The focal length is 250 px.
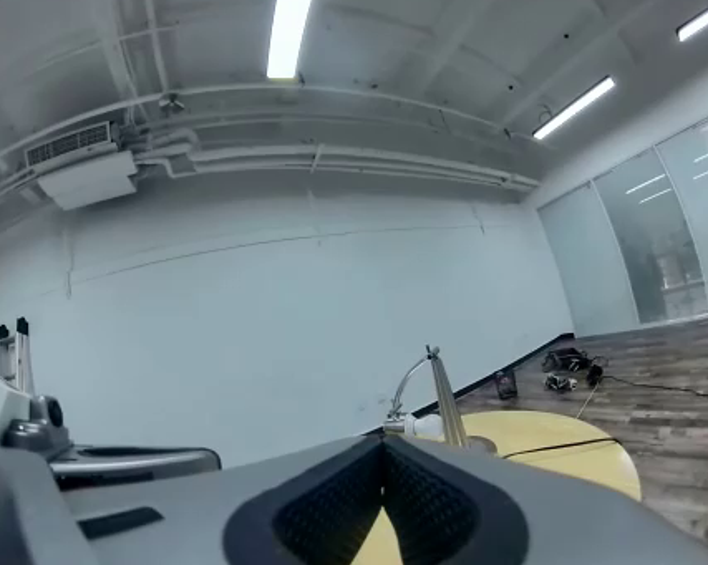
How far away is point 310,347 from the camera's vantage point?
2.41m

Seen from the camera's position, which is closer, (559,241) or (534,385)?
(534,385)

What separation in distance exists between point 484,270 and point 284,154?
297.1 centimetres

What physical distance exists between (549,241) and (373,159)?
3.46 m

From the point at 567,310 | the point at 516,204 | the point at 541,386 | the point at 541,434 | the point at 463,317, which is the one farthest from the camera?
the point at 516,204

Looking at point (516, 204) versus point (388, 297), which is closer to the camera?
point (388, 297)

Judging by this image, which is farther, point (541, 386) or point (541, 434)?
point (541, 386)

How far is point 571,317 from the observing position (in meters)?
3.41

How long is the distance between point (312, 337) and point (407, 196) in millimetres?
2265

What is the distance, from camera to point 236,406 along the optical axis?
2042 millimetres

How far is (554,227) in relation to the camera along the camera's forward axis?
3.58 meters

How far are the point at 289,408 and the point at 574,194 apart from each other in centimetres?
510.0

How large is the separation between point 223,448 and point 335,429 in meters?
1.09

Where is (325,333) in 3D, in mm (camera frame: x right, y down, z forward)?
(-290, 516, 2487)

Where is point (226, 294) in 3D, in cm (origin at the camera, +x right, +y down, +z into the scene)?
(-125.0, 9.4, 233.9)

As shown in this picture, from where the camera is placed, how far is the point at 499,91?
9.498 ft

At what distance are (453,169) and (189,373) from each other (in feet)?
12.60

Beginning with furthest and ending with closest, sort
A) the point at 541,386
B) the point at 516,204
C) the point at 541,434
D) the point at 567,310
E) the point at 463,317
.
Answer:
1. the point at 516,204
2. the point at 567,310
3. the point at 463,317
4. the point at 541,386
5. the point at 541,434

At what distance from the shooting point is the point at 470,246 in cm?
339.7

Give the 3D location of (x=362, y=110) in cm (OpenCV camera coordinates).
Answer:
(6.4, -216.5, 286.3)

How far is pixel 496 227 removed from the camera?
3.70m

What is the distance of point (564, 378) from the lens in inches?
70.87

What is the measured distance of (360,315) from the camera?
264.1cm
